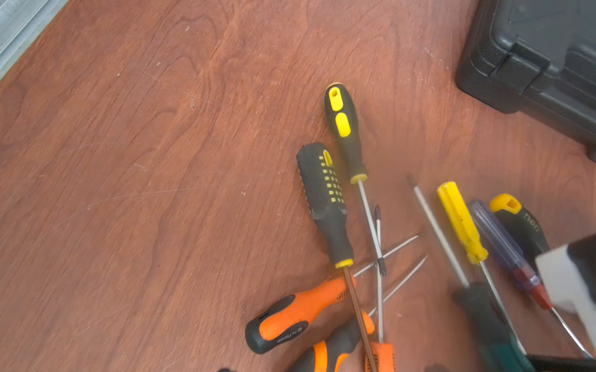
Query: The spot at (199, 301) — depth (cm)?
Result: 20.8 cm.
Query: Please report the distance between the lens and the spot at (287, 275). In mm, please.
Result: 217 mm.
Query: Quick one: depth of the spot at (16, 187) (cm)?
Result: 22.9 cm.
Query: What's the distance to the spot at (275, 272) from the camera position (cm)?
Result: 21.8 cm.
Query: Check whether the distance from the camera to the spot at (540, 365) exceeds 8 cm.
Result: Yep.
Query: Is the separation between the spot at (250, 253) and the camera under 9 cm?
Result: Nope.
